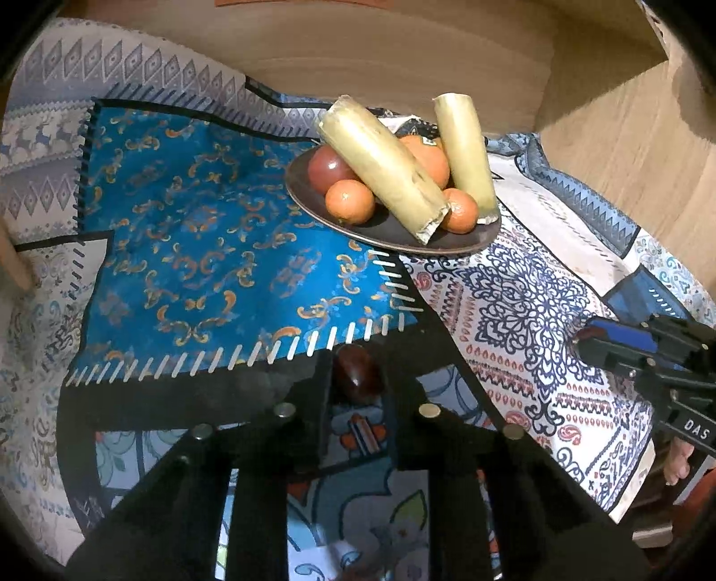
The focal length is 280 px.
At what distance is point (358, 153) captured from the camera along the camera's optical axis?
0.160 meters

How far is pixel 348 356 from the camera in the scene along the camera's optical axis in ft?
0.375

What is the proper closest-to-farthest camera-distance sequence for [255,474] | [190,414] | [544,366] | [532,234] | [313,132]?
[255,474] < [190,414] < [544,366] < [532,234] < [313,132]

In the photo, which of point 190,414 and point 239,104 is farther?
point 239,104

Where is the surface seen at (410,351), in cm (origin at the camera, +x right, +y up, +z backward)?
(2.8, -3.3, -14.0)

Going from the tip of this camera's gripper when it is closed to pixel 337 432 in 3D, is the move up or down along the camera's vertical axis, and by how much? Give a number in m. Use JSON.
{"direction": "down", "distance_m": 0.026}

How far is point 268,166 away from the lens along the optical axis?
0.862 ft

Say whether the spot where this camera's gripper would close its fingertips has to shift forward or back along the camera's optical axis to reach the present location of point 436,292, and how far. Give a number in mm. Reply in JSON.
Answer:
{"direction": "forward", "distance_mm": 44}

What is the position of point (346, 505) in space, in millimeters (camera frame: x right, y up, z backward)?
(-4, -83, -80)

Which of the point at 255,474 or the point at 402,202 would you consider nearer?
the point at 255,474

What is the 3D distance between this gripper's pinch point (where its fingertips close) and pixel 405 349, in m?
0.027

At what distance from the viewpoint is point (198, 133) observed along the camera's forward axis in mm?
174

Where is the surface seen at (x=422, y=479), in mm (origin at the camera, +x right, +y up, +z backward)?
(27, -79, -91)

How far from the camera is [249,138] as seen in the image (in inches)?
9.15

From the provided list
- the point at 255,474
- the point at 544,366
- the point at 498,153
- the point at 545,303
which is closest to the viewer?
the point at 255,474

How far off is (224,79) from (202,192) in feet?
0.358

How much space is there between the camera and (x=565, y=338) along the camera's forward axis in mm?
151

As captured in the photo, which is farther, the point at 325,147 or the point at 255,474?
the point at 325,147

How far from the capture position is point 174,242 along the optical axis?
0.168 m

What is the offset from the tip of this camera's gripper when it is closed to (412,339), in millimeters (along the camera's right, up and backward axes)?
(30, 7, -15)

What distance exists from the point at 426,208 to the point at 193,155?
195mm

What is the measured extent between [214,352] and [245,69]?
306 mm

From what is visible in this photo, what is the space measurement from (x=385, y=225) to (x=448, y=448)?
16.9 cm

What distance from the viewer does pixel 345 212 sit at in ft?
0.572

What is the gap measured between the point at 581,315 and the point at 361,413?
0.632 ft

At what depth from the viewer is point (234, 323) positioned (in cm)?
13.8

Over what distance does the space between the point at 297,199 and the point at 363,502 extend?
18.6cm
